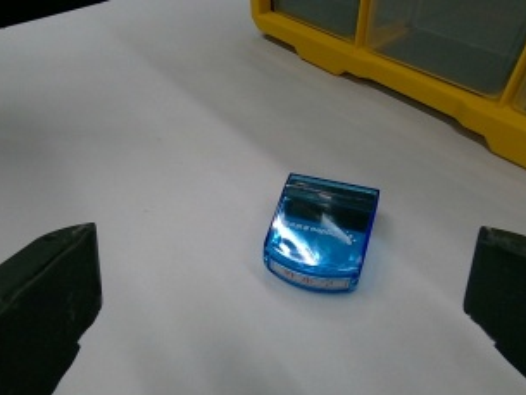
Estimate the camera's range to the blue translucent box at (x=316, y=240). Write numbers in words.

one hundred seventy-nine millimetres

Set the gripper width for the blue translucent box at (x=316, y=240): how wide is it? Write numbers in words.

forty-six millimetres

